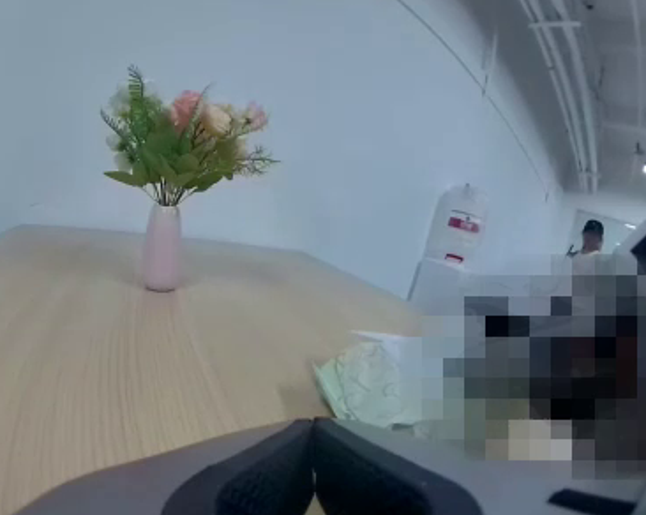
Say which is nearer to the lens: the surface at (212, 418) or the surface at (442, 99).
surface at (212, 418)
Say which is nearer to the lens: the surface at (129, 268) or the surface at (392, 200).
surface at (129, 268)
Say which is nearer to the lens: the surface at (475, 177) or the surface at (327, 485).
surface at (327, 485)
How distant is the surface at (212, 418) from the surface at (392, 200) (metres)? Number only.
1.34
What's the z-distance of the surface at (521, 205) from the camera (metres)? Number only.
2.45
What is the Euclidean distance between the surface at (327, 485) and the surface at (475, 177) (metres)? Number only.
2.14
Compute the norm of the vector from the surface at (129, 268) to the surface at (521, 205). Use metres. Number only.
3.22
